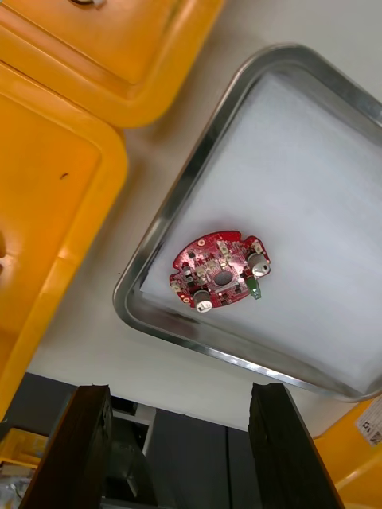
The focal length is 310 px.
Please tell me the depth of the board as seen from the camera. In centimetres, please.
The depth is 28.7 cm.
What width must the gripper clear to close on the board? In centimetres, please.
About 9.3 cm across.
